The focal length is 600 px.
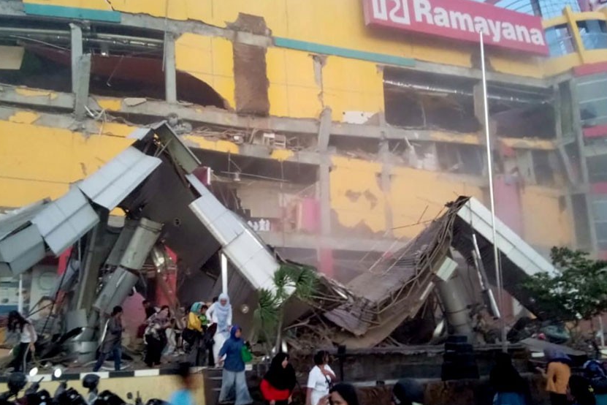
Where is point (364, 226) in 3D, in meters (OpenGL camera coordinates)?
(3.07, -1.19, -29.83)

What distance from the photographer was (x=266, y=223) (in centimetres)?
2800

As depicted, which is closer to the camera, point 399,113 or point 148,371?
point 148,371

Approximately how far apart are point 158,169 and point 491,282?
10259 mm

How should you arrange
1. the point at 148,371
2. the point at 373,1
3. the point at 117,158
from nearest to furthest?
1. the point at 148,371
2. the point at 117,158
3. the point at 373,1

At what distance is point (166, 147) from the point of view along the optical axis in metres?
13.0

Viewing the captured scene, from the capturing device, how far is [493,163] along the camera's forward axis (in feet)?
114

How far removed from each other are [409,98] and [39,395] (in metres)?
31.4

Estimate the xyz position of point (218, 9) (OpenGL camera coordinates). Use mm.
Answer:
(-4068, 9193, -28431)

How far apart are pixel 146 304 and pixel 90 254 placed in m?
1.75

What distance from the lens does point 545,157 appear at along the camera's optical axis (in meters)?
36.8

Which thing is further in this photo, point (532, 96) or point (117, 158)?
point (532, 96)

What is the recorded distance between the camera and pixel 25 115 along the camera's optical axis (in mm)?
23461

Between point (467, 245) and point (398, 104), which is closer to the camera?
point (467, 245)

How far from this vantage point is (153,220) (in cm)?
1386

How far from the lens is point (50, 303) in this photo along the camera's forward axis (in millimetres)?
14214

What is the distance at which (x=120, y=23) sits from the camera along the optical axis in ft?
84.5

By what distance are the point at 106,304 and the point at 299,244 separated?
1517 cm

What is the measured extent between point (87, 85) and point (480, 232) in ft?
56.2

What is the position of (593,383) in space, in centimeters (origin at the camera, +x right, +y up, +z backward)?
(259, -162, -533)

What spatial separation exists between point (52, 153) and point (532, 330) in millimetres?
18713

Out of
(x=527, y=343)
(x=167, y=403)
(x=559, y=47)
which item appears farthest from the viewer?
(x=559, y=47)

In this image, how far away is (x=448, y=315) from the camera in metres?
15.6
